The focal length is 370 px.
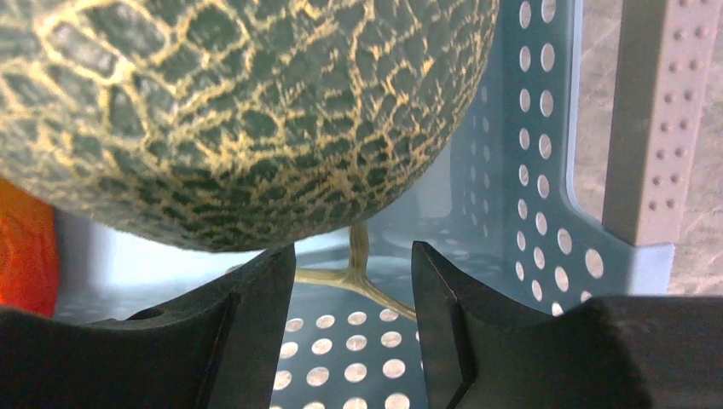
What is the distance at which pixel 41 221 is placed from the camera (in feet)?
0.50

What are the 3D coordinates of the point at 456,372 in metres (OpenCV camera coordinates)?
(0.018, 0.035, 0.076)

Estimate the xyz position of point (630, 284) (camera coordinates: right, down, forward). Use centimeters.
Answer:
(7.2, 2.2, 10.0)

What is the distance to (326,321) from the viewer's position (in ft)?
0.55

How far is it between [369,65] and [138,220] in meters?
0.05

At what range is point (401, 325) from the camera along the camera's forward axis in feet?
0.52

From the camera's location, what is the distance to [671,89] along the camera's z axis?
81mm

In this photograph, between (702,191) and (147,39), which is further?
(702,191)

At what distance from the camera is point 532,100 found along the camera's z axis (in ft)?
0.45

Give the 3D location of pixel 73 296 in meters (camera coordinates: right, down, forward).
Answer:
(-0.154, 0.049, 0.191)

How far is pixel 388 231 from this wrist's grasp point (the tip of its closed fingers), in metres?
0.03

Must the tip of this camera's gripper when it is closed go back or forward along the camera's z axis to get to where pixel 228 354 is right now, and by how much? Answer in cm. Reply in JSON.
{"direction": "back", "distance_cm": 7.1}

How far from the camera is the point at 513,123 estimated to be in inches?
6.11

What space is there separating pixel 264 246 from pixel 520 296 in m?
0.12

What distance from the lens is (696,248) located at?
7.37 inches

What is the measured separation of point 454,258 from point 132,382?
0.15 m

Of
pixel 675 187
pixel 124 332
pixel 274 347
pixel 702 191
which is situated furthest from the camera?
pixel 702 191

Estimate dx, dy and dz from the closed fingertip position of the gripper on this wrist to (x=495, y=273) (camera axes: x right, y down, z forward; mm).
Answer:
(68, 16, 31)

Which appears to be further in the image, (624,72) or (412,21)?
(624,72)

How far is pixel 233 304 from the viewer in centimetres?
8.3

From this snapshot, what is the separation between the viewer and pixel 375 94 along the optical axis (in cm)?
6.4

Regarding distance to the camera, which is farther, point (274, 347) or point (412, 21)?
point (274, 347)

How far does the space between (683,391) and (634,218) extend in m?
0.08

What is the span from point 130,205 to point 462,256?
0.15 m

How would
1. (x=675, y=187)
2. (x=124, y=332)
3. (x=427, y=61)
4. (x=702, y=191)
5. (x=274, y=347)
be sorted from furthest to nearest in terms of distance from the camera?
(x=702, y=191)
(x=274, y=347)
(x=675, y=187)
(x=427, y=61)
(x=124, y=332)

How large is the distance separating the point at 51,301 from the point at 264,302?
0.13 metres

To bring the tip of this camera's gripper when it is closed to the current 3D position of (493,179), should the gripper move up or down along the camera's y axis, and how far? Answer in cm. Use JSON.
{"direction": "up", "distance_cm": 2.9}
